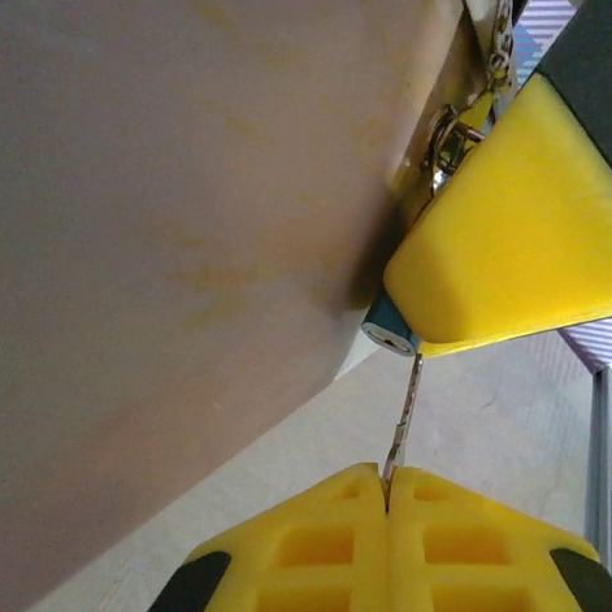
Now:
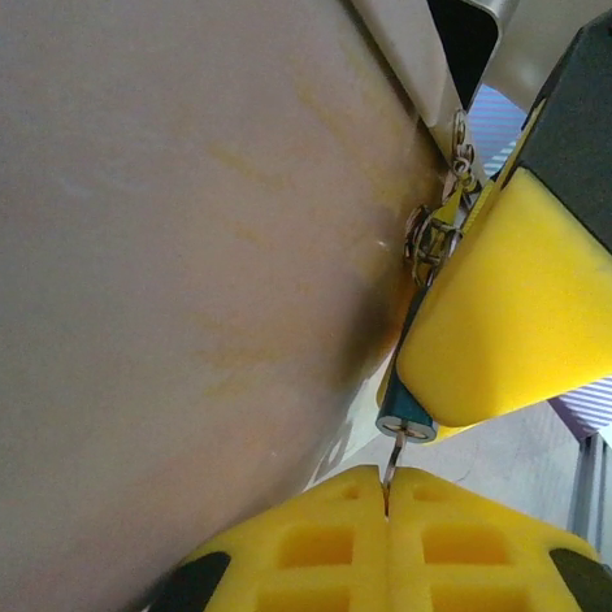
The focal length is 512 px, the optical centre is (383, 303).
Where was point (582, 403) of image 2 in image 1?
[591, 338]
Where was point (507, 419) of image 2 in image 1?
[524, 351]
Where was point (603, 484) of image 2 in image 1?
out of view
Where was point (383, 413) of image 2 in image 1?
moved
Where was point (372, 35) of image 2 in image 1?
moved
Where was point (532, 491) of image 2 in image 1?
[554, 420]
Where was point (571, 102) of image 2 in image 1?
moved
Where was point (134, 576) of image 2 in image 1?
moved
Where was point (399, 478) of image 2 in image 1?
on the gripper
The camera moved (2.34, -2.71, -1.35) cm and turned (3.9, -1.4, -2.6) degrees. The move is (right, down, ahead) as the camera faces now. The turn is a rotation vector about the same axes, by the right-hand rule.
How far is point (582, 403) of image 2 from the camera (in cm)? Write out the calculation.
In image 1: (591, 338)
Lens distortion: small
With the camera's turn undone = (591, 338) rotated by (-3.9, 1.4, 2.6) degrees = (605, 384)
Parallax in x = 605 - 582 = 23 px
Pixels from centre = 605 - 383 = 222 px
Depth = (focal length * move right - pixels from centre * move ahead) / parallax = (512 * 2.34 - 222 * (-1.35)) / 23 = (1198.08 - (-299.7)) / 23 = 1497.78 / 23 = 65.1 cm
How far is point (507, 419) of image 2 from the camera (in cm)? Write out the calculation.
In image 1: (524, 351)
Lens distortion: small
With the camera's turn undone = (524, 351) rotated by (-3.9, 1.4, 2.6) degrees = (536, 394)
Parallax in x = 536 - 507 = 29 px
Pixels from centre = 536 - 383 = 153 px
Depth = (focal length * move right - pixels from centre * move ahead) / parallax = (512 * 2.34 - 153 * (-1.35)) / 29 = (1198.08 - (-206.55)) / 29 = 1404.63 / 29 = 48.4 cm
